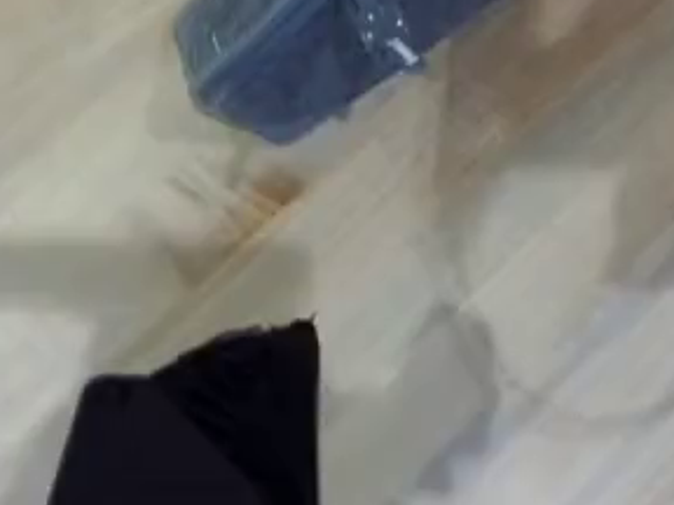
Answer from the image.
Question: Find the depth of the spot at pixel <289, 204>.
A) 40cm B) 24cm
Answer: A) 40cm

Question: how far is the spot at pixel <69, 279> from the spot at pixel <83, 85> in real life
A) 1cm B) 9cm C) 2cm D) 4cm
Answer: B) 9cm

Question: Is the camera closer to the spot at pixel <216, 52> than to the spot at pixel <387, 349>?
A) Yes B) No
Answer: A) Yes

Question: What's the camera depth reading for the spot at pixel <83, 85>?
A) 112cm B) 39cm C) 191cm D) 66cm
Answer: B) 39cm

